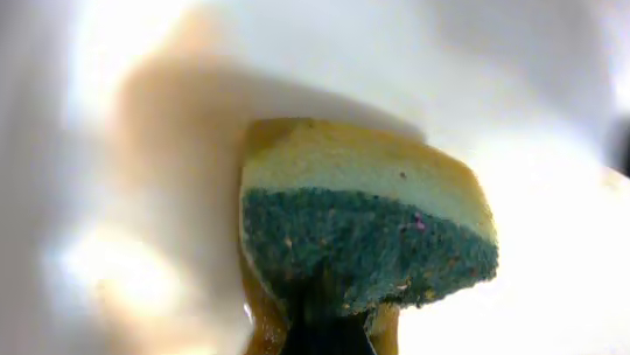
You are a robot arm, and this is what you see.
**For this photo, is the sponge seen at [363, 232] or the spot at [421, 311] closer to the camera?**
the sponge seen at [363, 232]

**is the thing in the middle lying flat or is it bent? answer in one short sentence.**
it's bent, with its end curving over.

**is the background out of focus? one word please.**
yes

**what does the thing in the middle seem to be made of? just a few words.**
sponge foam with a scouring layer

**What depth would a depth sensor at the camera report for the spot at [345, 272]?**
about 8.3 centimeters

